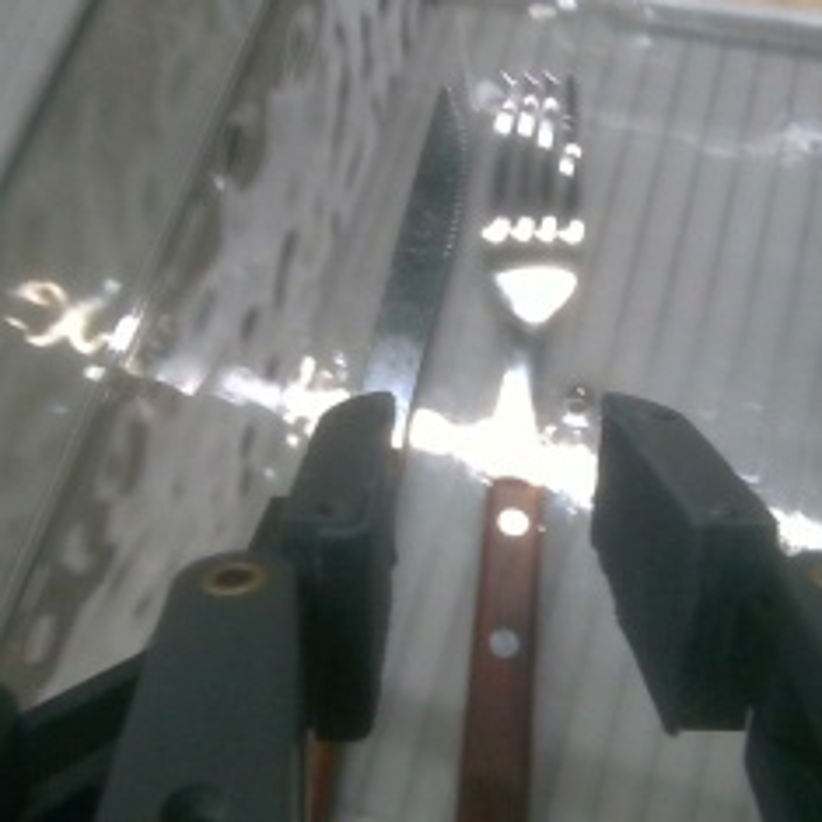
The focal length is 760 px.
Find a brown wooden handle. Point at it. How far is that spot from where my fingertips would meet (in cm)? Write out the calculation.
Where the fingertips would meet: at (489, 447), depth ~ 11.2 cm
Brown wooden handle: at (498, 690), depth ~ 17.1 cm
Forward = object depth - fingertip depth = 17.1 - 11.2 = 5.9 cm
Right of the fingertips ~ 0.7 cm
Down from the fingertips ~ 5.8 cm
Straight-line distance = sqrt(forward**2 + right**2 + down**2) = sqrt(5.9**2 + 0.7**2 + 5.8**2) = 8.3 cm
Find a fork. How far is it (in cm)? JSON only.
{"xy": [536, 229], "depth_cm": 20.8}
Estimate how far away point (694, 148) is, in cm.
21.0
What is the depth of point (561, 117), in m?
0.217
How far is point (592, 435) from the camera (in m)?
0.191
